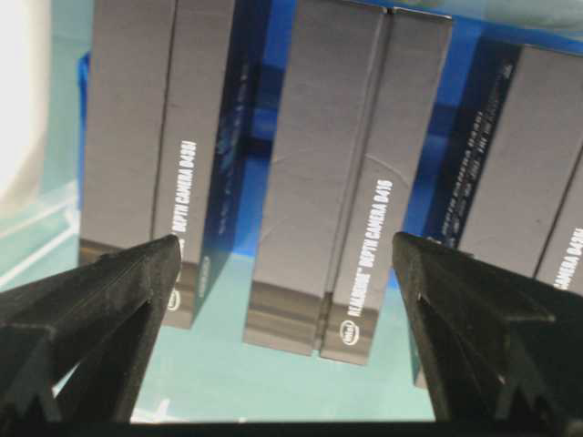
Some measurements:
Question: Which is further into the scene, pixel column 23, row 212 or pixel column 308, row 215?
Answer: pixel column 23, row 212

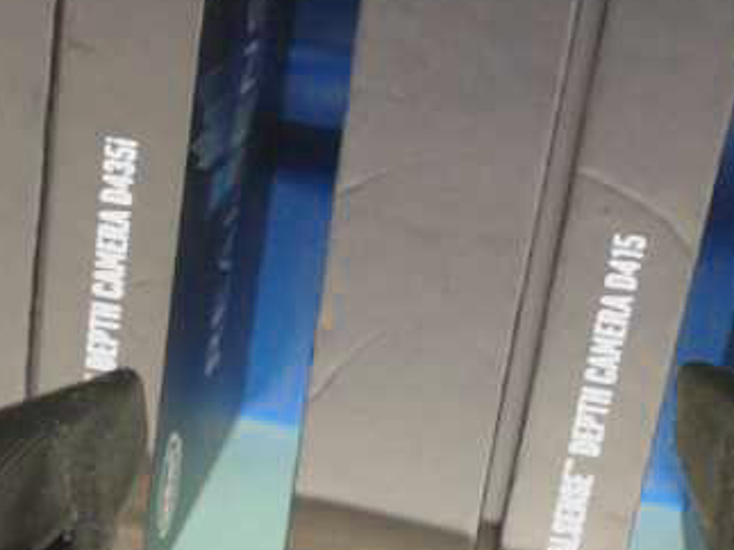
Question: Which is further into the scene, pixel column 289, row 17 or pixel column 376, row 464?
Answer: pixel column 289, row 17

